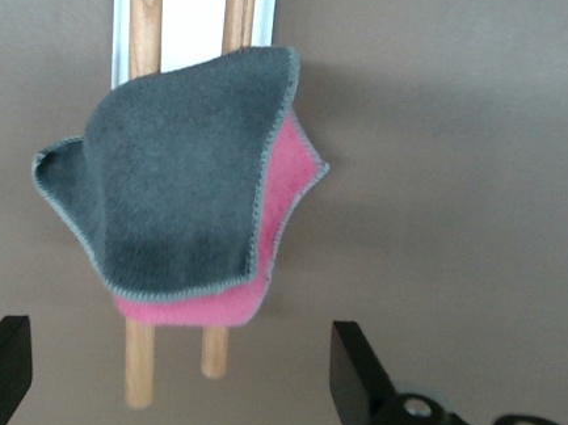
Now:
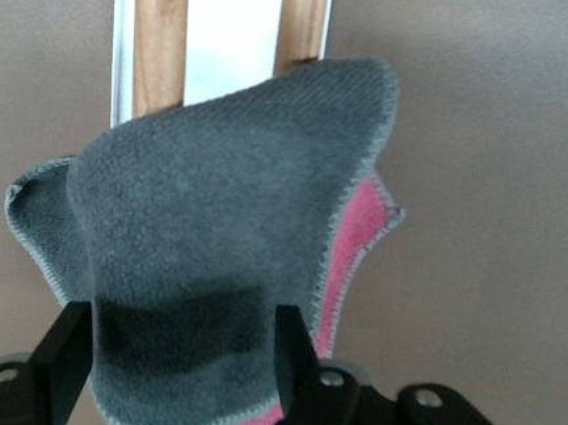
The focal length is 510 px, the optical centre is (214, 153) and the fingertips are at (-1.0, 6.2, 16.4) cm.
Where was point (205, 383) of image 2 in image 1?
[177, 259]
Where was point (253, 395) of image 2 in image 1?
[212, 275]
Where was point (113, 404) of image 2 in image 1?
[116, 276]
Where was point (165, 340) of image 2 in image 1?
[150, 226]
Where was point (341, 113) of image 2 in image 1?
[260, 78]
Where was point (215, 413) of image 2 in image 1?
[185, 283]
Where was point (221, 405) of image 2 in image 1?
[189, 278]
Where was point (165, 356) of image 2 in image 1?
[150, 236]
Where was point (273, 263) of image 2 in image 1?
[222, 181]
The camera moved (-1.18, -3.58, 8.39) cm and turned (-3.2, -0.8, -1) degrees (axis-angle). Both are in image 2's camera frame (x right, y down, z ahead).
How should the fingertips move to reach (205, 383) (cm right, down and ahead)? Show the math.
In image 1: (177, 259)
Lens distortion: small
With the camera's turn undone = (177, 259) rotated by (3.2, 0.8, 1) degrees = (183, 229)
Parallax in y = 229 - 383 = -154 px
Pixels from centre = 229 - 153 = 76 px
Depth = (focal length · move down - pixels from centre · move ahead) / parallax = (510 · (-3.58) - 76 · 8.39) / (-154) = (-1825.8 - 637.64) / (-154) = -2463.44 / (-154) = 16.0 cm
Right of the camera = (x - centre x) · depth / focal length = (205 - 214) · 16.0 / 510 = -0.3 cm
Down from the camera = (y - centre y) · depth / focal length = (383 - 153) · 16.0 / 510 = 7.2 cm
Offset = (right, down, depth) - fingertips = (-0.3, 7.2, 16.0) - (-1.0, 6.2, 16.4) = (0.7, 1.0, -0.4) cm
Would the fingertips close on that exact spot? maybe
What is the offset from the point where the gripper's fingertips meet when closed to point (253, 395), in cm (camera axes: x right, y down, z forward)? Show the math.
In image 1: (212, 275)
Lens distortion: small
With the camera's turn undone = (212, 275) rotated by (3.2, 0.8, 1) degrees = (217, 245)
Parallax in y = 245 - 395 = -150 px
Pixels from centre = 245 - 153 = 92 px
Depth = (focal length · move down - pixels from centre · move ahead) / parallax = (510 · (-3.58) - 92 · 8.39) / (-150) = (-1825.8 - 771.88) / (-150) = -2597.68 / (-150) = 17.3 cm
Right of the camera = (x - centre x) · depth / focal length = (253 - 214) · 17.3 / 510 = 1.3 cm
Down from the camera = (y - centre y) · depth / focal length = (395 - 153) · 17.3 / 510 = 8.2 cm
Offset = (right, down, depth) - fingertips = (1.3, 8.2, 17.3) - (-1.0, 6.2, 16.4) = (2.3, 2.0, 0.9) cm
Would the fingertips close on that exact spot? no
